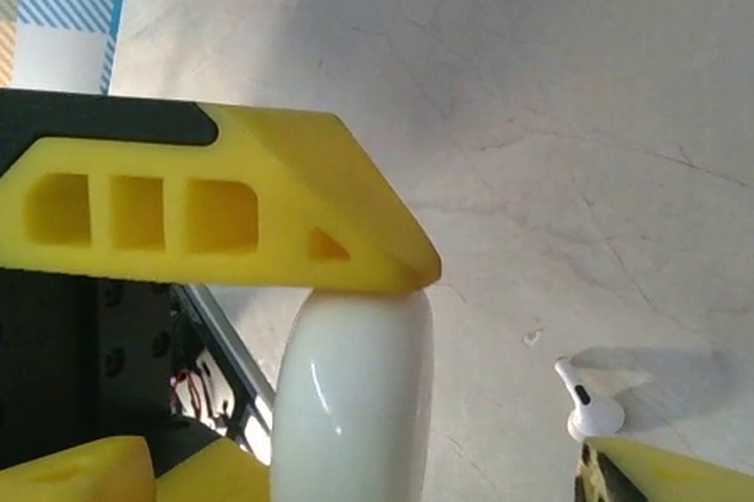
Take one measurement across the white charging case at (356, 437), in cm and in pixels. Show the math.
Actual span ≈ 2.1 cm
Edges: (273, 432), (427, 442)
Apparent span = √((427 - 273)² + (442 - 432)²) = 154 px
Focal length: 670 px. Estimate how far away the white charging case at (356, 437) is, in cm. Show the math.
Depth = focal length · actual span / apparent span = 670 · 2.1 / 154 = 9.1 cm
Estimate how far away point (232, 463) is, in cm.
14.1
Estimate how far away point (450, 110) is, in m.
0.300
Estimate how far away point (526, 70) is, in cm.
26.6
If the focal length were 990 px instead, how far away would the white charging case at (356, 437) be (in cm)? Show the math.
Depth = focal length · actual span / apparent span = 990 · 2.1 / 154 = 13.5 cm
